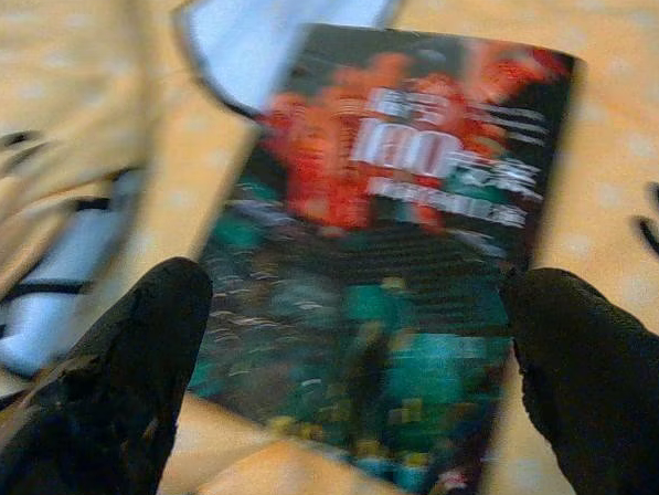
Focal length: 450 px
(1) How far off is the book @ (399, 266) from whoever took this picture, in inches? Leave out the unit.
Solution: 7.3
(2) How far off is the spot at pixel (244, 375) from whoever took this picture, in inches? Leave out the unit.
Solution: 7.1
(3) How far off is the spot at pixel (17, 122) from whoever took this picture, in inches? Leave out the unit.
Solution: 7.9
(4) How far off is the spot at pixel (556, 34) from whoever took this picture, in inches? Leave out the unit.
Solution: 8.7
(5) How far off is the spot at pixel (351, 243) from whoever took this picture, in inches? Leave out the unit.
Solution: 7.6
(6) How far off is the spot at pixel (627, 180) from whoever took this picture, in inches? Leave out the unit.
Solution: 7.4
